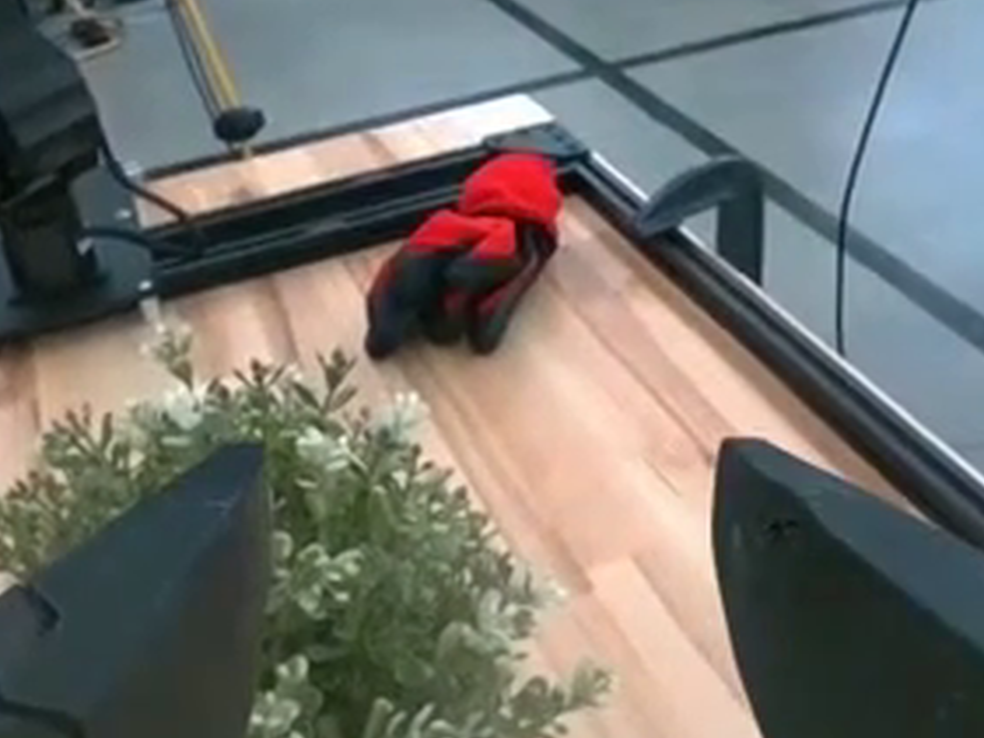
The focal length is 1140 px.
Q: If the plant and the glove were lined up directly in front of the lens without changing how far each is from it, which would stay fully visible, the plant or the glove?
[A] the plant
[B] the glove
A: [A] the plant
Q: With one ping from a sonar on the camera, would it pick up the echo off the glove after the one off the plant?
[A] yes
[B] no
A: [A] yes
